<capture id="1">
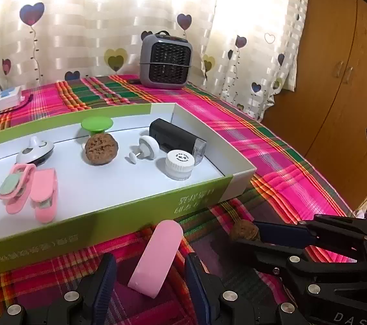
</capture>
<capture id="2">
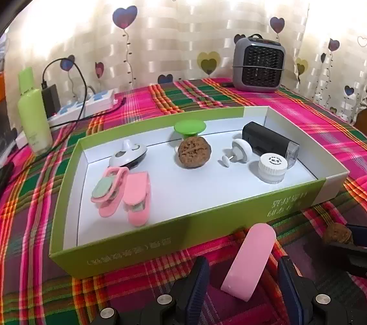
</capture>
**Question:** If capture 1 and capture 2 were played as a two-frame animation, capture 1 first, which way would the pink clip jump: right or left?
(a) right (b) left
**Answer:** (a) right

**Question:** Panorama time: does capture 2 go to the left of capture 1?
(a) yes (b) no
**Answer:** (a) yes

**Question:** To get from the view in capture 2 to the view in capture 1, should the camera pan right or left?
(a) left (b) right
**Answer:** (b) right

